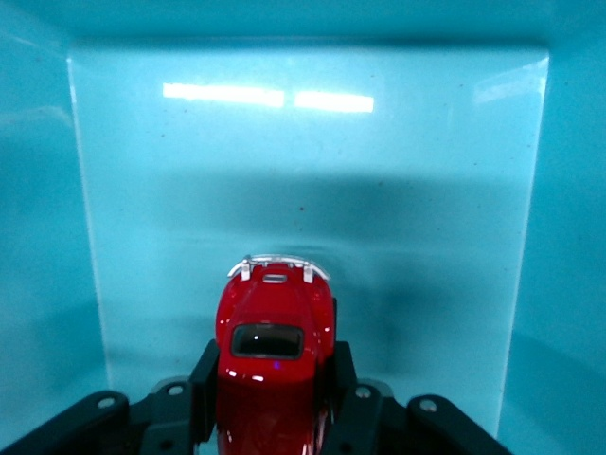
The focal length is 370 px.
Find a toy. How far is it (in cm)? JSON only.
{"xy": [276, 342], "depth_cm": 12.3}
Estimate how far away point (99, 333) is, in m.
0.197
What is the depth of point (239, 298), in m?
0.140
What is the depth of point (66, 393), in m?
0.174
